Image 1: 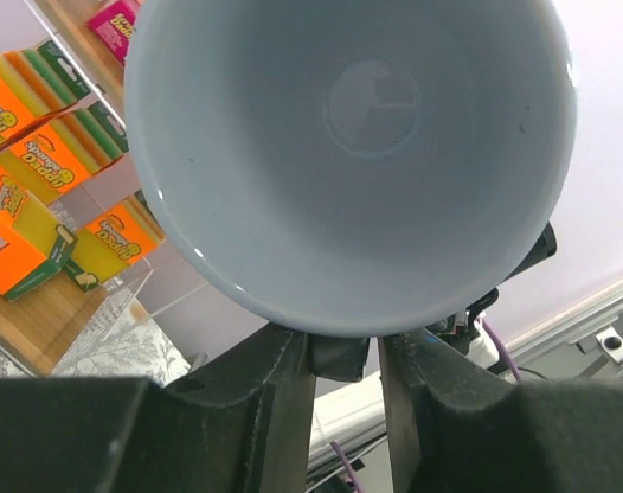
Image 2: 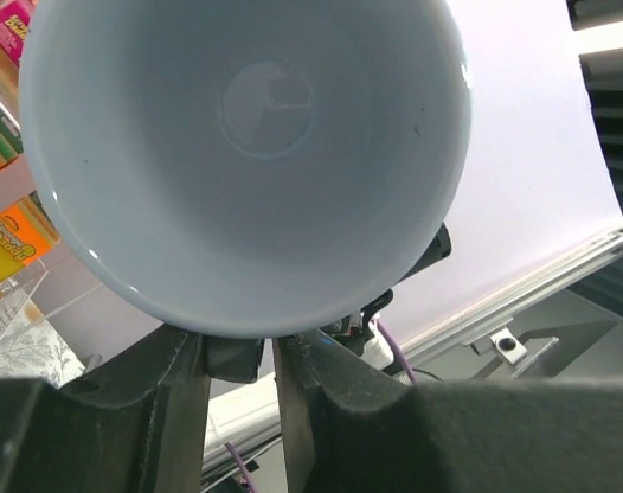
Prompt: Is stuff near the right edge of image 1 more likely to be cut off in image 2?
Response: no

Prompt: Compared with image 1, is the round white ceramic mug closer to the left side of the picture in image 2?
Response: yes

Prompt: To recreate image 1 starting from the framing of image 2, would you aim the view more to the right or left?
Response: left

